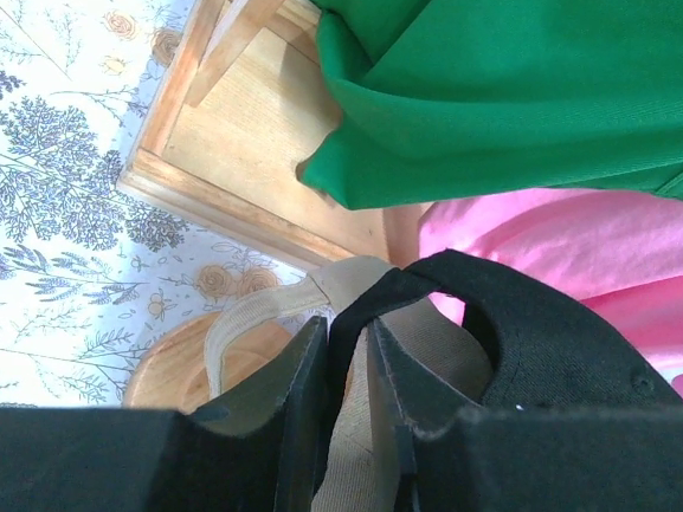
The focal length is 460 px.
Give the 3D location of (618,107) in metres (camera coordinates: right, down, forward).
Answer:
(0.153, -0.082, 0.248)

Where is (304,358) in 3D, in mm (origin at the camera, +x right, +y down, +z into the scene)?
(-8, 23, 104)

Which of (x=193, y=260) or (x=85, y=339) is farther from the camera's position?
(x=193, y=260)

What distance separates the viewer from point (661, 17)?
9.15 inches

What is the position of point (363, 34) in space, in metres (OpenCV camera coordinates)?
(0.020, -0.199, 0.415)

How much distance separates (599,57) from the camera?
264 millimetres

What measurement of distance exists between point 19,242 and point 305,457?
0.991 feet

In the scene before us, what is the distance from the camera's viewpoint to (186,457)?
1.43 inches

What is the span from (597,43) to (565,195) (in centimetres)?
16.0

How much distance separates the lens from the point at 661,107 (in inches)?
9.25

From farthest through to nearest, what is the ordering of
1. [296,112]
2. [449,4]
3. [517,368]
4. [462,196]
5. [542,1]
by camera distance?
[296,112] → [462,196] → [449,4] → [542,1] → [517,368]

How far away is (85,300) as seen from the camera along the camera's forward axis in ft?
1.058

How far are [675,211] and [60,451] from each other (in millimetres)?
408

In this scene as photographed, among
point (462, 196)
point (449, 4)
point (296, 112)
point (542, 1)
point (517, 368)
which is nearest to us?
point (517, 368)

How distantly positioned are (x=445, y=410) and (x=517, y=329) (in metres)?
0.096

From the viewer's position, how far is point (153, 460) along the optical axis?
3.2 centimetres

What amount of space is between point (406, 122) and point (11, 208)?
284 millimetres

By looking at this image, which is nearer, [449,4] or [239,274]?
[449,4]

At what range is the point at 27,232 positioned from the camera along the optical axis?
310 mm

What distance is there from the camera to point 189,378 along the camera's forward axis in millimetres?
330

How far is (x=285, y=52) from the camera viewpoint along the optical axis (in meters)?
0.471

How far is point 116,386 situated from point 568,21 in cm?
37.6

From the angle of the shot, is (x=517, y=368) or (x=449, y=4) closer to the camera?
(x=517, y=368)
